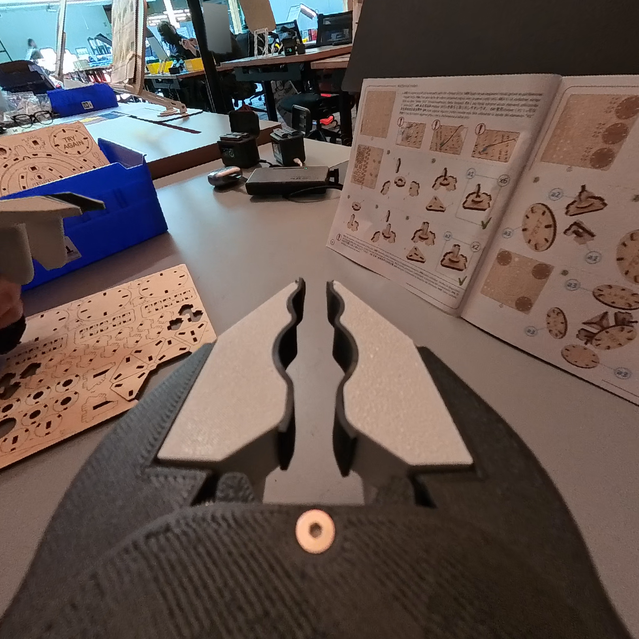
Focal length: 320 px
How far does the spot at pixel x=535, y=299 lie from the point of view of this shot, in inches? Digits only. 8.9
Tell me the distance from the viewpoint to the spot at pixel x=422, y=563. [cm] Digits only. 4.8
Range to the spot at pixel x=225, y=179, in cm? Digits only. 55.2
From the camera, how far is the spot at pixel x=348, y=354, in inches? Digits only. 4.0
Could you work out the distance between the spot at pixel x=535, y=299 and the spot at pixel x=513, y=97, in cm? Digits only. 13.7
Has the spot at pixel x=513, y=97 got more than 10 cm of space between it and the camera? Yes.
